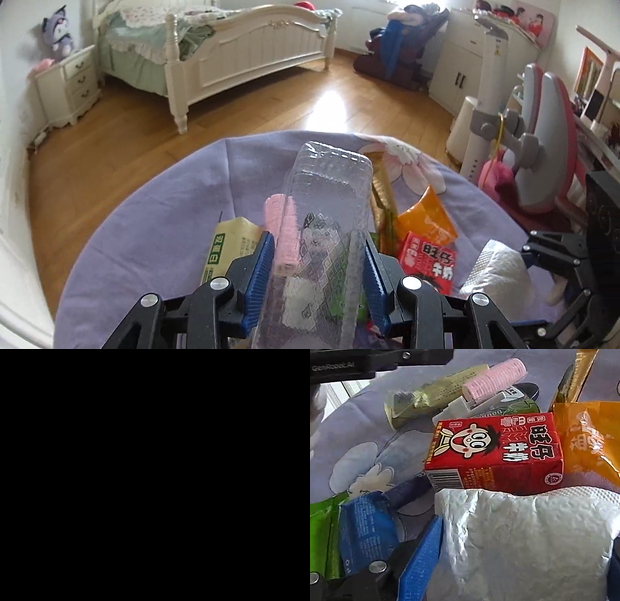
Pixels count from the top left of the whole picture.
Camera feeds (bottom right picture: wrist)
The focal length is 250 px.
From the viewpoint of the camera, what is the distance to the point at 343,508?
18.4cm

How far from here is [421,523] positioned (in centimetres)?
17.6

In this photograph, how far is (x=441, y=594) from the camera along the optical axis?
10.6 cm

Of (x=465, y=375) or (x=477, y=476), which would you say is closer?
(x=477, y=476)

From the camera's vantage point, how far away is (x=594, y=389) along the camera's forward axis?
20.4 centimetres

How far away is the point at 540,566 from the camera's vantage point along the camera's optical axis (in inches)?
3.57

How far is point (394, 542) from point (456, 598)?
0.073 meters

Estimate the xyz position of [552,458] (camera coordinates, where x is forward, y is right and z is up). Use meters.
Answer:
(0.137, 0.051, 0.010)

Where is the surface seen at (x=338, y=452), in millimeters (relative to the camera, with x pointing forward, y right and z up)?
(286, -165, 25)

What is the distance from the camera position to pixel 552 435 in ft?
0.486

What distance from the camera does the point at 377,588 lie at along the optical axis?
7.1 cm

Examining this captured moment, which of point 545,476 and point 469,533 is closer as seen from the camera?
point 469,533

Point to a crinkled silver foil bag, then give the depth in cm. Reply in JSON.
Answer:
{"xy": [524, 572], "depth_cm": 9.3}

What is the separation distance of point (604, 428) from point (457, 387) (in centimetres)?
16.7

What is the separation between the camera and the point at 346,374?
13.2cm

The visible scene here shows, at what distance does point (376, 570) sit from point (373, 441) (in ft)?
0.716

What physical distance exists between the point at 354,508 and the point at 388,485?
4.3cm

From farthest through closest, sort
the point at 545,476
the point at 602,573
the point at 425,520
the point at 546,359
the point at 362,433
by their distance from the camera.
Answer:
the point at 362,433 > the point at 546,359 > the point at 425,520 > the point at 545,476 > the point at 602,573
